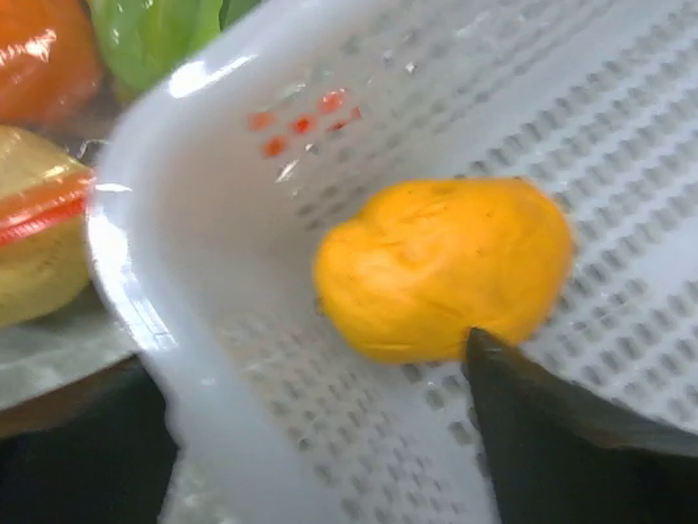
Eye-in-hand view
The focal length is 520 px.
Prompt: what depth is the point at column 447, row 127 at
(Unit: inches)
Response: 9.1 in

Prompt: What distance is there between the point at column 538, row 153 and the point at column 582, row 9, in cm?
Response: 7.4 cm

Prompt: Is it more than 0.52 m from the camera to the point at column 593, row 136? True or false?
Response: False

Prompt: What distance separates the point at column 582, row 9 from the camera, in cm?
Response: 24.1 cm

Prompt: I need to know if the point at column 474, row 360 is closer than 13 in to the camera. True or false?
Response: True

